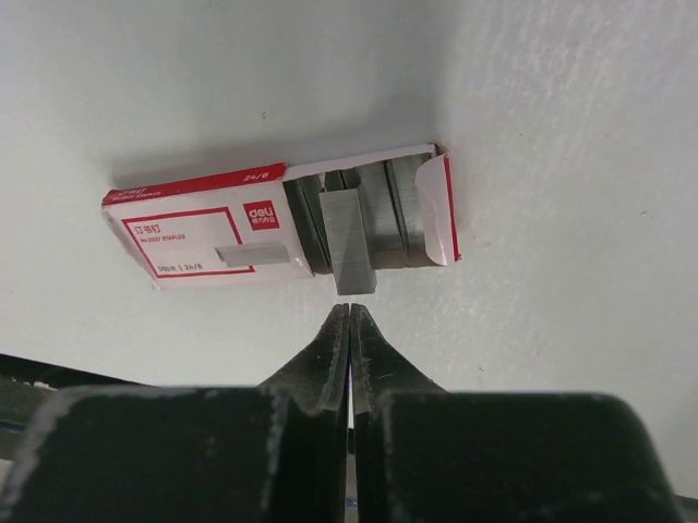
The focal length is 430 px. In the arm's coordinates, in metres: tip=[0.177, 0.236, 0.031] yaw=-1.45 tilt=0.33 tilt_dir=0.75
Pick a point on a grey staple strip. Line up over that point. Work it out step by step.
Grey staple strip: pixel (351, 242)
Going straight down, the gripper lands at: (354, 299)
Gap right in the picture ~ 0.000 m
Gap up in the picture ~ 0.024 m
Picture right, in the arm's axes = (cos(yaw), sin(yaw)) = (cos(-1.45), sin(-1.45)) = (0.121, -0.993)
Picture up, in the arm's axes = (-sin(yaw), cos(yaw)) = (0.993, 0.121)
Move = gap right * picture right + gap up * picture up = 0.000 * (0.121, -0.993) + 0.024 * (0.993, 0.121) = (0.024, 0.003) m
New position = tip + move = (0.177, 0.236) + (0.024, 0.003) = (0.201, 0.239) m
Length of the move = sqrt(0.024**2 + 0.003**2) = 0.024 m
Lined up to begin with (within 0.02 m)? 0.024 >= 0.02, so no
